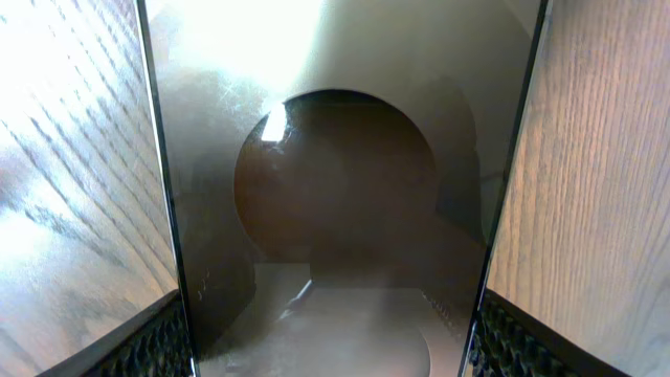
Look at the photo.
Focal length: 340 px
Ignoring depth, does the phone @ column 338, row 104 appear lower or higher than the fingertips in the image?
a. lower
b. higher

b

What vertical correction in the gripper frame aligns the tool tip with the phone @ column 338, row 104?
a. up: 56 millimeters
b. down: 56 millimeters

a

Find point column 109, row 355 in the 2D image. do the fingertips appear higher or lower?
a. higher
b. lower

a

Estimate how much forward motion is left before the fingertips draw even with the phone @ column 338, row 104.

7 millimeters

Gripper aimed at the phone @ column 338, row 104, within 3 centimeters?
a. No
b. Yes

a

